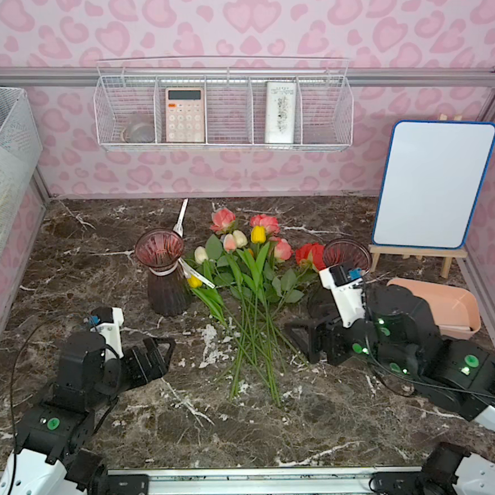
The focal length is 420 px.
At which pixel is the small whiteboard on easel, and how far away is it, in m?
(428, 204), 0.956 m
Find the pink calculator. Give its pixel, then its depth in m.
(184, 106), 0.958 m
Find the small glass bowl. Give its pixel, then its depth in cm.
(143, 132), 96.9 cm
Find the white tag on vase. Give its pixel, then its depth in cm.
(197, 275), 94.9 cm
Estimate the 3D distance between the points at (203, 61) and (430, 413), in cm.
89.5
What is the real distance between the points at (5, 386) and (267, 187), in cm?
83.9
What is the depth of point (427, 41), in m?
0.93
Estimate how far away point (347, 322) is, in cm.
62.6
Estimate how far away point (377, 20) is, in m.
0.90
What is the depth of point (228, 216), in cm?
112.9
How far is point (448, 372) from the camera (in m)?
0.50
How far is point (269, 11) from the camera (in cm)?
88.7
